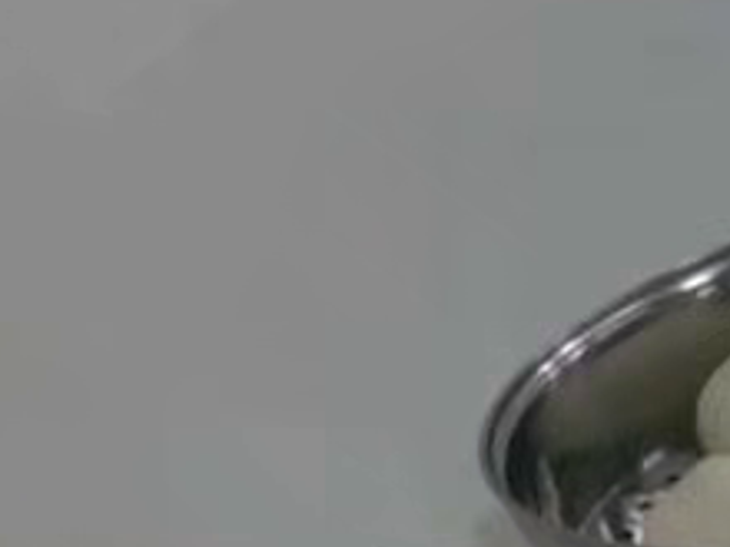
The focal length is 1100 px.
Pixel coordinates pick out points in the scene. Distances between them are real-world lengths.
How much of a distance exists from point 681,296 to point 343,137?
0.25 m

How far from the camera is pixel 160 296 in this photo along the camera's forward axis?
0.73 metres

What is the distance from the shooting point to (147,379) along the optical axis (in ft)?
2.42

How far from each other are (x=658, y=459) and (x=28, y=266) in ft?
1.33

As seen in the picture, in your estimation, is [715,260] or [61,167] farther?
[61,167]

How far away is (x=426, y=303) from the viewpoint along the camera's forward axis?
2.472 ft

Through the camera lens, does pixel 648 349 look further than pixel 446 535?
No

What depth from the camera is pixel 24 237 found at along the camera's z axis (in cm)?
70.9

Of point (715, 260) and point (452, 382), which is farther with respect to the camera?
point (452, 382)

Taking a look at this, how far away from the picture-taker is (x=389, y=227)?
2.431ft

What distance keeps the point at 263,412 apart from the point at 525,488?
0.32 metres

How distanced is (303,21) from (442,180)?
0.449 feet

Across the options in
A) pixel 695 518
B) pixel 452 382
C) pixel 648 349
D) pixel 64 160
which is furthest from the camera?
pixel 452 382

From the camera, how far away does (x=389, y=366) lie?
75.8 centimetres

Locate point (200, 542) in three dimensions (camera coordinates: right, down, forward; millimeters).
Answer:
(-116, 190, 762)

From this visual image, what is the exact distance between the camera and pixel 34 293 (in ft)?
2.35

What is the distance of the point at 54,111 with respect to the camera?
0.70 metres

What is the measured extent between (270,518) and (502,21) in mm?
364

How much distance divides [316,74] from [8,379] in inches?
11.51

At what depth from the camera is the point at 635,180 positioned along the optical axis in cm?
75.1

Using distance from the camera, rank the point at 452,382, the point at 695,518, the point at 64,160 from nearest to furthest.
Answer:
the point at 695,518 < the point at 64,160 < the point at 452,382

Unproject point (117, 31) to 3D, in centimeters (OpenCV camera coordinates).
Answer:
(-16.0, -15.8, 69.6)

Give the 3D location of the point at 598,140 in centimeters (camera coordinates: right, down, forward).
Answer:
(14.3, -8.4, 74.5)
